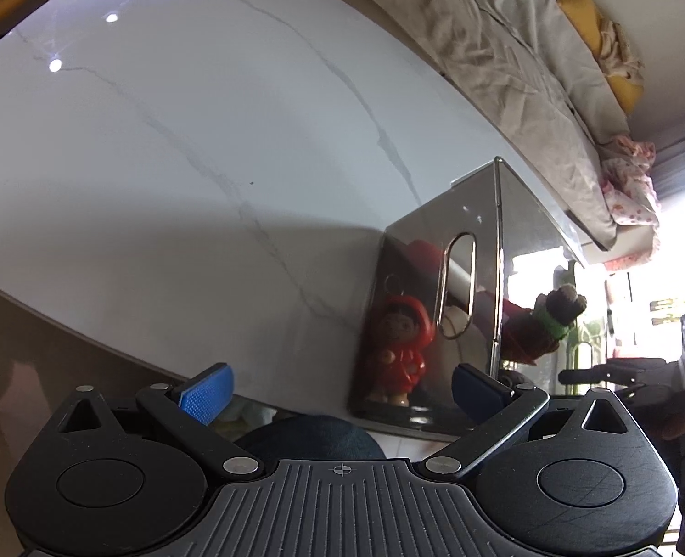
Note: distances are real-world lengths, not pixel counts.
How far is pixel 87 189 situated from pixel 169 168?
6.6cm

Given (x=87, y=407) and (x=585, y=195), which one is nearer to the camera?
(x=87, y=407)

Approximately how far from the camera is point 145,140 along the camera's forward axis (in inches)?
8.69

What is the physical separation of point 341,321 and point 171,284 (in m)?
0.14

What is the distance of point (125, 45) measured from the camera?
8.57 inches

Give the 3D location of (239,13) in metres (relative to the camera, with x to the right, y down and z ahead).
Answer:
(-0.121, -0.314, 0.303)

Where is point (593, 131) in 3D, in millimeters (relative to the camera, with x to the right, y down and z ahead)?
(1325, -781, 1332)

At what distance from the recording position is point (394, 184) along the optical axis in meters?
0.37

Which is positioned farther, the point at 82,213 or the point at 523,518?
the point at 82,213

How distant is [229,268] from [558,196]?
4.368 feet

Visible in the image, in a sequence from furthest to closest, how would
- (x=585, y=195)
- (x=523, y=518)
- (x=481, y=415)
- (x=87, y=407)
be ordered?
(x=585, y=195), (x=481, y=415), (x=87, y=407), (x=523, y=518)

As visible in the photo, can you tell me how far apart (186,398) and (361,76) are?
0.43 m

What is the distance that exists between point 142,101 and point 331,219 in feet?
0.66

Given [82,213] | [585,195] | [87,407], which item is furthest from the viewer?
[585,195]

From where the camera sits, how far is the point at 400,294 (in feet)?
0.90

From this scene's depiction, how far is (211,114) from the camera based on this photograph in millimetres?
260

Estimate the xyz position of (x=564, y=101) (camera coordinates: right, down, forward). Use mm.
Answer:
(957, -766, 1104)

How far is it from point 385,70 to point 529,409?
0.48m

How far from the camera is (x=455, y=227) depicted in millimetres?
244

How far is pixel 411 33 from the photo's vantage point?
763mm

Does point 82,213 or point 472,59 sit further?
point 472,59

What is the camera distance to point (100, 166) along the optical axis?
0.20 metres

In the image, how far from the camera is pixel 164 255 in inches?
8.50
